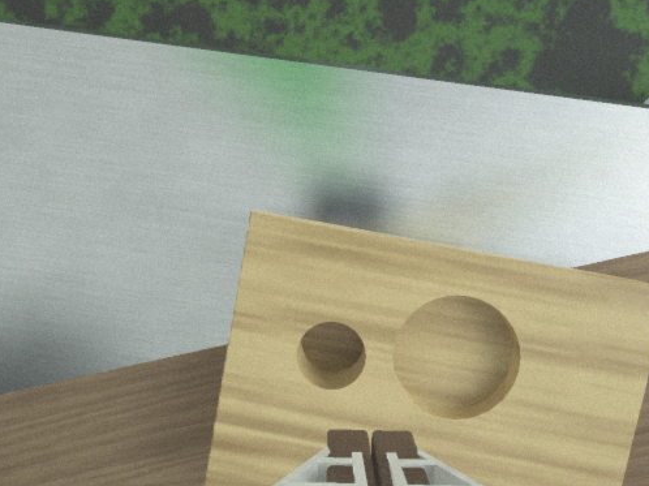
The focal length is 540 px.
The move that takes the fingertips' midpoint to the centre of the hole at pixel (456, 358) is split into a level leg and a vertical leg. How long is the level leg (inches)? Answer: around 1.2 inches
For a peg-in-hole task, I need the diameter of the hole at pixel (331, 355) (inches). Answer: around 0.9 inches
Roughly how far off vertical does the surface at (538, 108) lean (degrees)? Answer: around 90°
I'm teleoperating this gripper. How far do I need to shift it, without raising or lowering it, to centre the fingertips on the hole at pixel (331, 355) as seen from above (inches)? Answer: around 0.5 inches
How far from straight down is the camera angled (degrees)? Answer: around 4°
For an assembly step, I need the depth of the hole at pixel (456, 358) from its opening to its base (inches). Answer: around 0.3 inches
